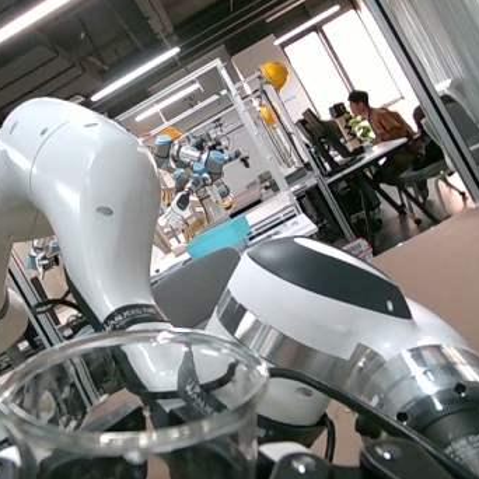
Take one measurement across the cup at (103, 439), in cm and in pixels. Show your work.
Real span ≈ 4.8 cm
Opposite edges: (11, 439), (255, 439)
Span in the image = 255 − 11 = 244 px
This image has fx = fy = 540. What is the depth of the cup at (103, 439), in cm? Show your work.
Depth = focal length × real span / span in the image = 540 × 4.8 / 244 = 10.6 cm
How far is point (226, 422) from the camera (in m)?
0.10
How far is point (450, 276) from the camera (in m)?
1.00
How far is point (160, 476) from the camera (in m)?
0.10
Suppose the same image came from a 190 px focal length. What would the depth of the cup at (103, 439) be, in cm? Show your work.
Depth = focal length × real span / span in the image = 190 × 4.8 / 244 = 3.7 cm
